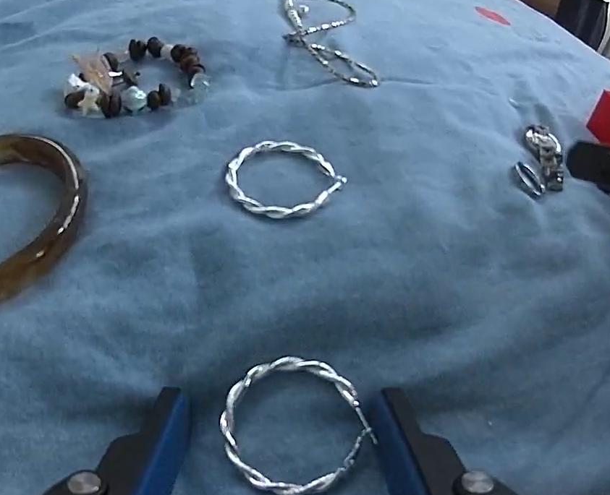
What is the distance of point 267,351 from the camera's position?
0.384 ft

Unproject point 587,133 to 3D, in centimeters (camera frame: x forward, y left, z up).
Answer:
(25.6, -19.5, 8.2)

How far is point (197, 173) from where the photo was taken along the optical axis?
0.155 meters

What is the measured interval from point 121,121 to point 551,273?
0.595 ft

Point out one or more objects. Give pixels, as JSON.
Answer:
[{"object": "silver chain necklace", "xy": [333, 57]}, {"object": "bead bracelet", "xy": [137, 79]}, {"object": "twisted silver bangle", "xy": [294, 430]}]

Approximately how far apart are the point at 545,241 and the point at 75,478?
7.05 inches

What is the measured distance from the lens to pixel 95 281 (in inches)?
4.71

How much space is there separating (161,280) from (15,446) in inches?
2.48

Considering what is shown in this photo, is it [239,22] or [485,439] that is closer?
[485,439]

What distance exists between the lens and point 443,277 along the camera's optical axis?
0.143m

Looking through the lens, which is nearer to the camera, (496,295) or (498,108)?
(496,295)

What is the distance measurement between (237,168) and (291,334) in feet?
0.224

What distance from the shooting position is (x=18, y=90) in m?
0.169

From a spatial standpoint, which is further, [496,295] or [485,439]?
[496,295]

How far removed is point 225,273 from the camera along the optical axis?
0.427ft

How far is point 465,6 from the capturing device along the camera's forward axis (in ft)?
1.410

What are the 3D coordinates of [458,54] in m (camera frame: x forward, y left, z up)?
(0.285, -0.111, 0.140)

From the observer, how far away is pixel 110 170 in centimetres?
14.8
